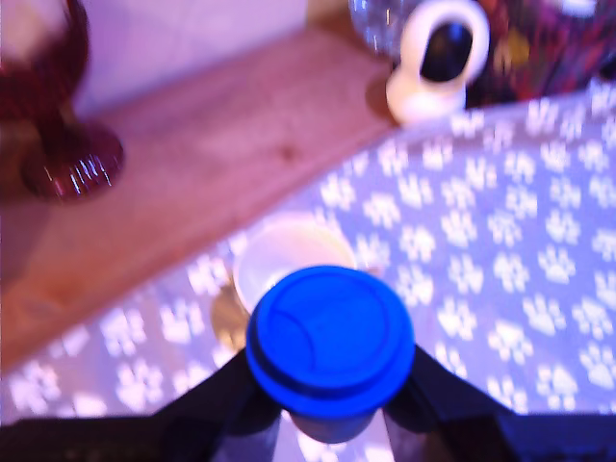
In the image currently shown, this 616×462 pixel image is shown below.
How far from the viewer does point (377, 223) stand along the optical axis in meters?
0.399

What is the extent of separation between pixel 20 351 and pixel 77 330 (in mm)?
43

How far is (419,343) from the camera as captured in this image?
1.135 ft

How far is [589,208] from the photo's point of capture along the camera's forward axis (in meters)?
0.421

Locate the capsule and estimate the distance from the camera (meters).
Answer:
(329, 339), 0.085 meters

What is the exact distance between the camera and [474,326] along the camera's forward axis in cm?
35.6

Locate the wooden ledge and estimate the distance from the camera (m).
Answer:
(232, 144), 0.439 m

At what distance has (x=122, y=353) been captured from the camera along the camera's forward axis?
0.329 meters

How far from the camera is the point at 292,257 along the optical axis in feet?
1.105

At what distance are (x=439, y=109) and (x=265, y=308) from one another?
39.2 centimetres

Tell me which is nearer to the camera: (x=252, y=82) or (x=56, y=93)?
(x=56, y=93)

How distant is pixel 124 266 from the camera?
14.46 inches

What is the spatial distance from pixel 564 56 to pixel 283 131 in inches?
10.42

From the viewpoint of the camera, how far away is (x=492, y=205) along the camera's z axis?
41.6 centimetres

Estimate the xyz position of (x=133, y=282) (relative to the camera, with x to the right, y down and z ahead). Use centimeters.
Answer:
(-14.7, 3.9, 36.0)

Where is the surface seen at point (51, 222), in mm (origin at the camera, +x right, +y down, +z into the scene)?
(-228, -11, 384)

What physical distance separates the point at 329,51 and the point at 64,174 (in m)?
0.318

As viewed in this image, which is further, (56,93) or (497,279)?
(497,279)

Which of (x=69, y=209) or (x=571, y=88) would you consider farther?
(x=571, y=88)
